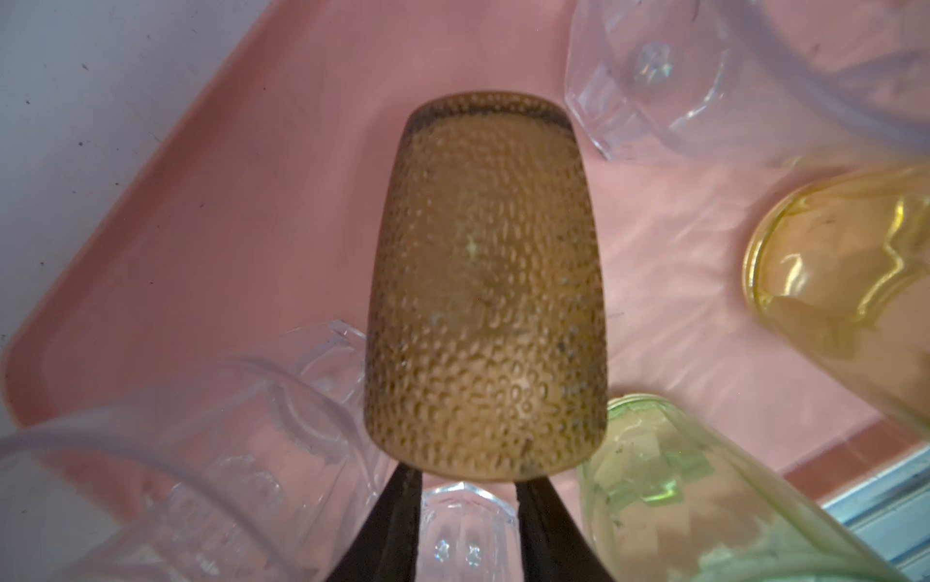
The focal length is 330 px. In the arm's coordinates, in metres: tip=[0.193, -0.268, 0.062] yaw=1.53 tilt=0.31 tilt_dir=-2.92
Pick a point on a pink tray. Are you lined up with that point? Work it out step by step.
Pink tray: pixel (230, 251)
Where the gripper would land: (474, 388)
Gap right in the picture ≈ -0.106 m
Gap up in the picture ≈ 0.057 m
Picture right, in the arm's axes = (cos(yaw), sin(yaw)) = (cos(1.53), sin(1.53)) = (0.041, 0.999)
Picture up, in the arm's axes = (-sin(yaw), cos(yaw)) = (-0.999, 0.041)
Move = gap right × picture right + gap up × picture up = -0.106 × (0.041, 0.999) + 0.057 × (-0.999, 0.041) = (-0.061, -0.104) m
New position = tip + move = (0.193, -0.268) + (-0.061, -0.104) = (0.132, -0.372) m
Distance to move = √((-0.061)² + (-0.104)²) = 0.121 m
Lined up (within 0.02 m)? 0.121 ≥ 0.02, so no
